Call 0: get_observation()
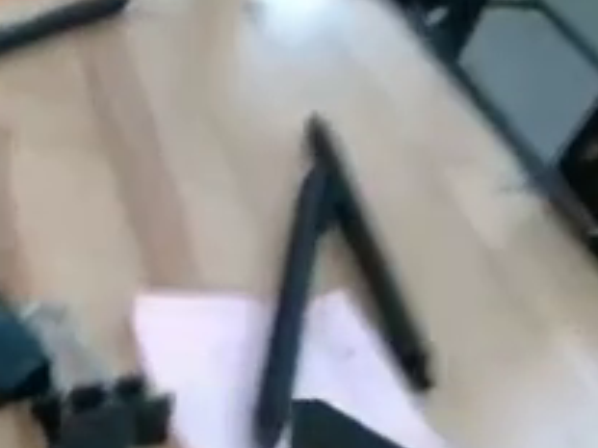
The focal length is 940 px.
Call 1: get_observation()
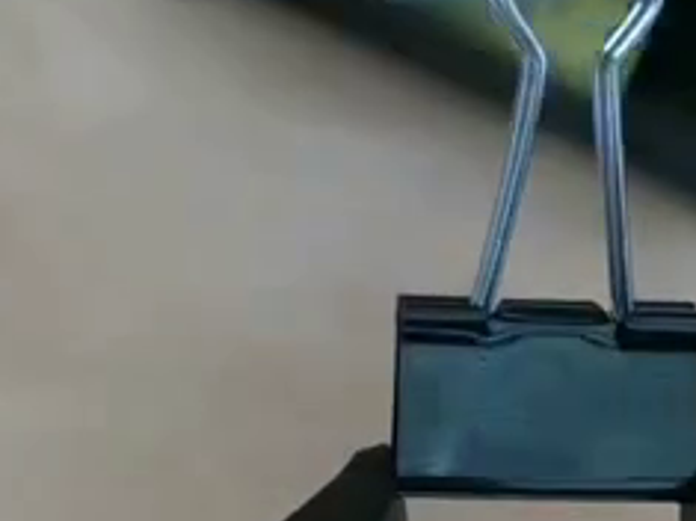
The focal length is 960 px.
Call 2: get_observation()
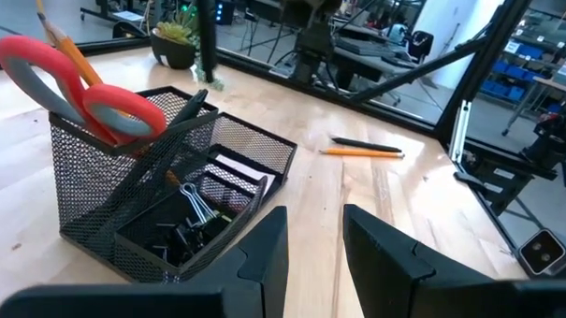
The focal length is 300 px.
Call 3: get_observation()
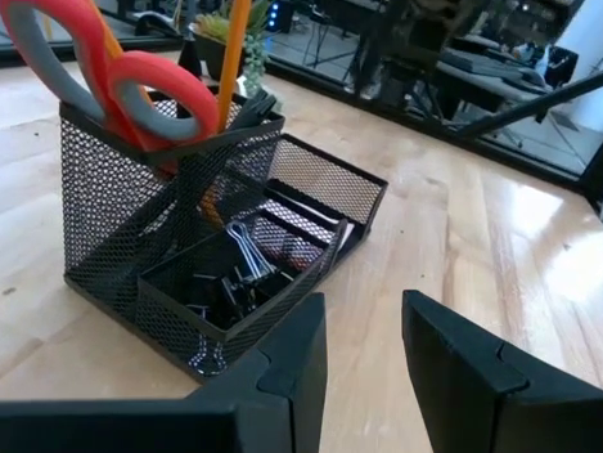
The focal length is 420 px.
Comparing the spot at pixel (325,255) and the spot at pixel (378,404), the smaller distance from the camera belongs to the spot at pixel (378,404).
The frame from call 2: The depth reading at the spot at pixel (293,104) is 629 mm.
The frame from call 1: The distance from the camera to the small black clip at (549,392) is 98 mm.
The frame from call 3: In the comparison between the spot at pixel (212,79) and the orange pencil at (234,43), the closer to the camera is the orange pencil at (234,43).
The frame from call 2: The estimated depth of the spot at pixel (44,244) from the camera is 207 mm.
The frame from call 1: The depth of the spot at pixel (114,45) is 185 mm.
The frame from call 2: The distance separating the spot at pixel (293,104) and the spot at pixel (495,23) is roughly 432 mm.
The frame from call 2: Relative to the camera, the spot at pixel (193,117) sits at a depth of 225 mm.
